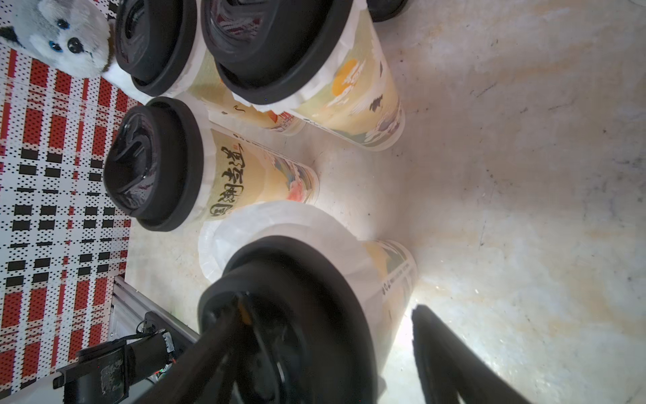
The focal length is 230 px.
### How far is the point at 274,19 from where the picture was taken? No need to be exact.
Relative to the camera, the point at 274,19 sits at a depth of 0.09 meters.

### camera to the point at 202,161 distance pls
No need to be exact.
From the viewpoint of this photo, the point at 202,161 is 0.15 meters away.

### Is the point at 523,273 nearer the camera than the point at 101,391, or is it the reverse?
From the camera's viewpoint, the closer of the point at 523,273 and the point at 101,391 is the point at 523,273.

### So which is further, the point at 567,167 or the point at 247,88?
Depth comparison of the point at 567,167 and the point at 247,88: the farther is the point at 567,167.

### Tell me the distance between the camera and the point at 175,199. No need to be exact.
The point at 175,199 is at a depth of 0.15 meters.

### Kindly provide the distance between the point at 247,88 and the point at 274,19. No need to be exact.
The 3D distance between the point at 247,88 and the point at 274,19 comes to 0.03 meters.

